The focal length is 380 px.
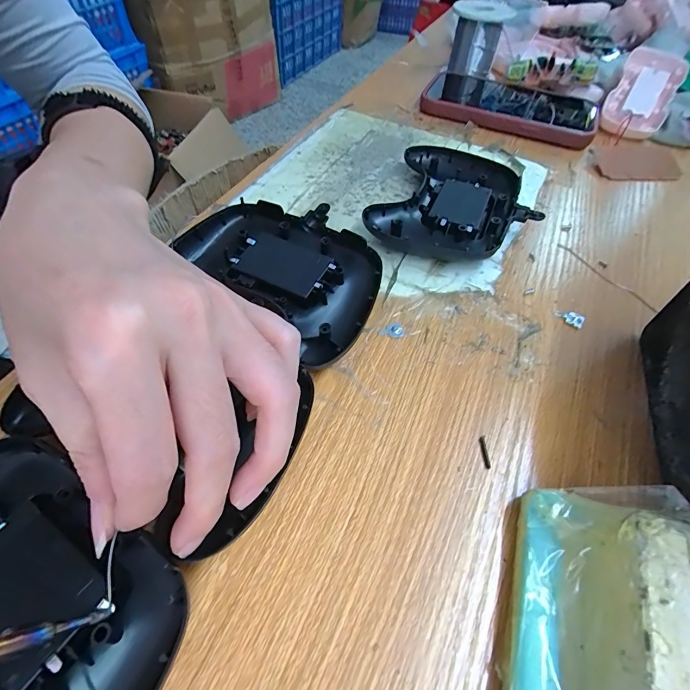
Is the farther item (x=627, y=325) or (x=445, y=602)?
(x=627, y=325)

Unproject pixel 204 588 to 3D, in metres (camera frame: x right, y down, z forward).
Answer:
(-0.053, 0.091, 0.142)

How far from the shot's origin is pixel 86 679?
122 millimetres

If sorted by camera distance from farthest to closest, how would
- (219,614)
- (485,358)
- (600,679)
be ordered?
(485,358) > (219,614) > (600,679)

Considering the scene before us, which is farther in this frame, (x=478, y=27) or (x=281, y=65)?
(x=281, y=65)

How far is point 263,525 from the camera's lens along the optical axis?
0.156 m

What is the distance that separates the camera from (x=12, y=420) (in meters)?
0.158

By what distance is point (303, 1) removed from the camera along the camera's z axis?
1968 millimetres

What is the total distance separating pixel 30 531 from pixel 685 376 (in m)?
0.296

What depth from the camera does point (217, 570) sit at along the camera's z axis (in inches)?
5.73

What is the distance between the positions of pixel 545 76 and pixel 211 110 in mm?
1212

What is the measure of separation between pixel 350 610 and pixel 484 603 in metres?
0.051

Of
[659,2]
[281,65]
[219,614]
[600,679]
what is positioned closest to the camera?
[600,679]

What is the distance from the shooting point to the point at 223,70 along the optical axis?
5.432 ft

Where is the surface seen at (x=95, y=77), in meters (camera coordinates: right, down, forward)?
(-0.164, -0.176, 0.249)

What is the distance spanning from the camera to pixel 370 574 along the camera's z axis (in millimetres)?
147

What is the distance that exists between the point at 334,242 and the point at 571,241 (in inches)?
7.03

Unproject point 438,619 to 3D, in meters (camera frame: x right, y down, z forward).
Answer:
(0.034, 0.101, 0.140)

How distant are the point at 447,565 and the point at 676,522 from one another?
0.079 meters

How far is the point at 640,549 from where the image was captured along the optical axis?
4.70 inches

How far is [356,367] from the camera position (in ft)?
0.664

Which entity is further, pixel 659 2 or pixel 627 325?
pixel 659 2

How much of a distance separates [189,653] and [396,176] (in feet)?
1.051
